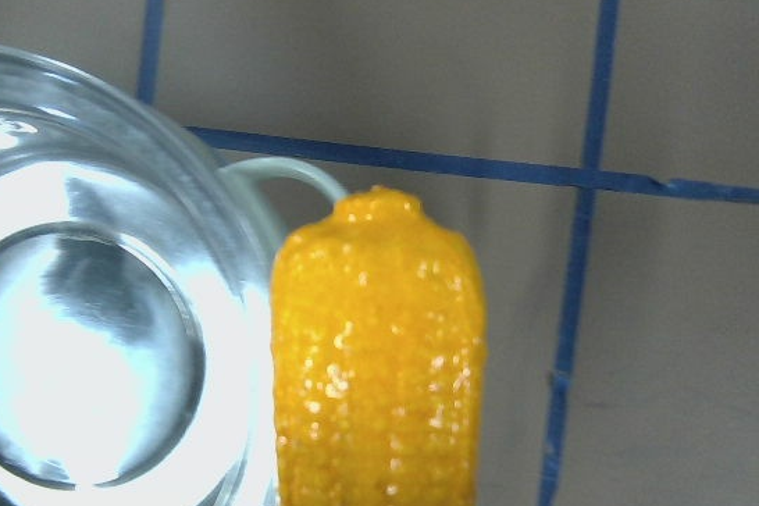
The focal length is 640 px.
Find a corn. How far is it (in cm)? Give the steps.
Location: (380, 349)
Edge pixels: (275, 417), (478, 417)
Apparent size = 478 - 275 = 203 px
True size: about 4.2 cm
Depth = focal length * true size / apparent size = 640 * 4.2 / 203 = 13.2 cm
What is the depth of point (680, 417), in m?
0.341
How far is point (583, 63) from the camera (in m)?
0.335
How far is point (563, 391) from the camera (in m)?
0.345
